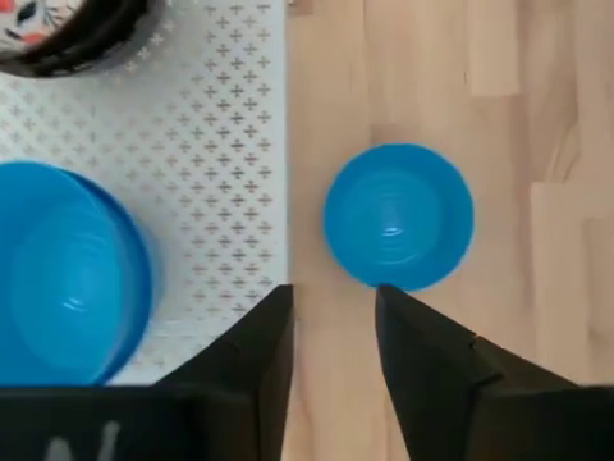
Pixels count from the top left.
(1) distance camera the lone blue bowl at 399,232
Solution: Roughly 37.4 centimetres from the viewpoint.
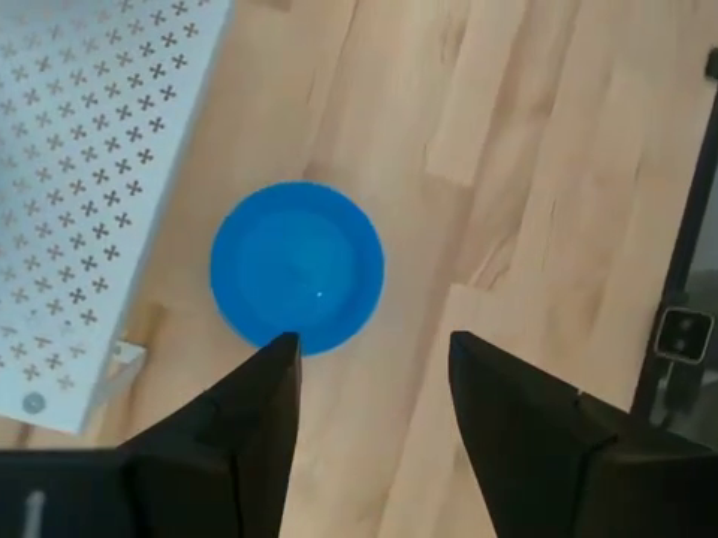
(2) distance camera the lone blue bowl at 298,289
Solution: Roughly 37.4 centimetres from the viewpoint.
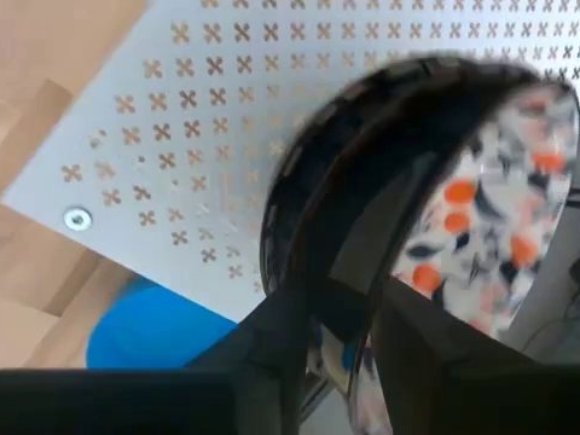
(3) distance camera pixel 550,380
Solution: Roughly 3.8 centimetres from the viewpoint.
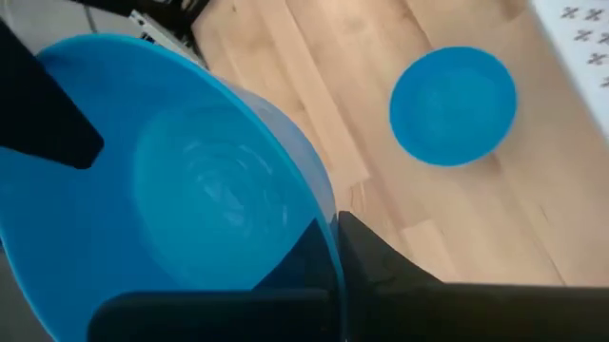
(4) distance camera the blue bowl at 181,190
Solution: Roughly 14.3 centimetres from the viewpoint.
